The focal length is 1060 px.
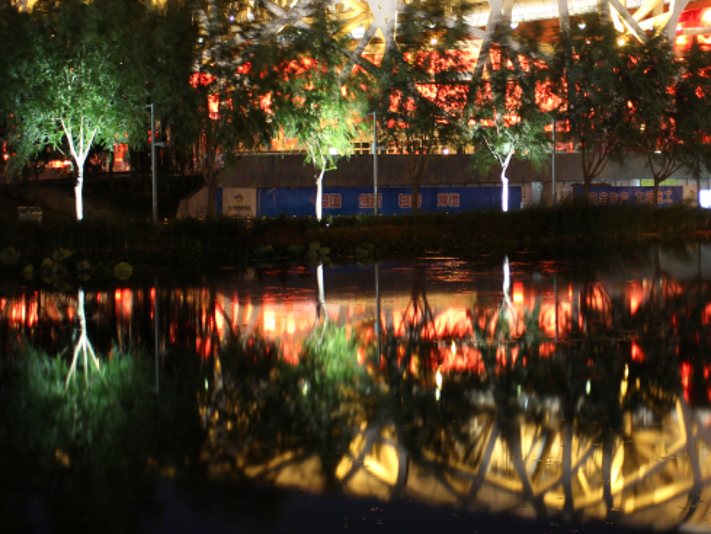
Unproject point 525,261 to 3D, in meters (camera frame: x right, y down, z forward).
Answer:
(3.62, -0.12, 22.35)

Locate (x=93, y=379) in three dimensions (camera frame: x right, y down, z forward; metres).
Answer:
(-2.27, 0.97, 9.76)

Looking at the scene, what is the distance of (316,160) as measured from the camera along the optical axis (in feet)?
104

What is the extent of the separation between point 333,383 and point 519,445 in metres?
2.58

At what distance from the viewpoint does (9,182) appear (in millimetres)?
52443

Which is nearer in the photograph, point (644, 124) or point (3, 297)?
point (3, 297)

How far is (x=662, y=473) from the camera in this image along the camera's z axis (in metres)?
6.13

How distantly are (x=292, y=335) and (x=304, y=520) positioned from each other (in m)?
6.53

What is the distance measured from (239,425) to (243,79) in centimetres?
2188

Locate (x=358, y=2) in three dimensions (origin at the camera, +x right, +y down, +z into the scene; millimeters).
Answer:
(132, -13670, 54310)

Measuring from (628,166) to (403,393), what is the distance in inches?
1500

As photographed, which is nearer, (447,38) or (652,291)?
(652,291)

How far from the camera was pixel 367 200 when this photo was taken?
3799 cm

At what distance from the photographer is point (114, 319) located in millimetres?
14239

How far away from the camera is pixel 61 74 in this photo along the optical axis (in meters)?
26.0

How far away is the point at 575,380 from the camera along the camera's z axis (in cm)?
891

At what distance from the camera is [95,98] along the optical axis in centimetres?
2612

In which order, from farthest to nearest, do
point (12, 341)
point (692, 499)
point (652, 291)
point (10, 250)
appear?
point (10, 250)
point (652, 291)
point (12, 341)
point (692, 499)

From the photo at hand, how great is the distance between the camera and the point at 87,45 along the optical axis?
25.8m

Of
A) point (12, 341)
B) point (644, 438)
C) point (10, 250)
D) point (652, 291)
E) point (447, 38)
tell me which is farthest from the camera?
point (447, 38)

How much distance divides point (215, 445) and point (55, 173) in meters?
55.7

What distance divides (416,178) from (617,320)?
18.0 metres

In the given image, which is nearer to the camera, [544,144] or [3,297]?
[3,297]
